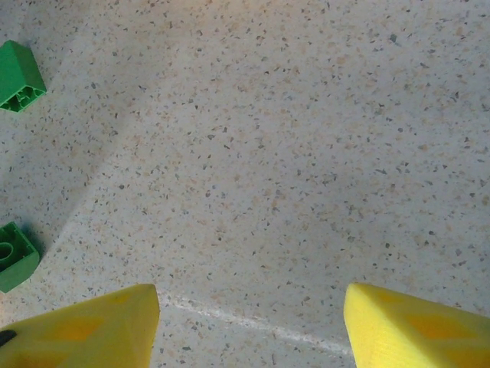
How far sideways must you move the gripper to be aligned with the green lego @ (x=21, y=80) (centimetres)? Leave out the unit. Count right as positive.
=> -16.0
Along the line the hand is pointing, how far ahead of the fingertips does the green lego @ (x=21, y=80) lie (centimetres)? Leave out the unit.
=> 15.0
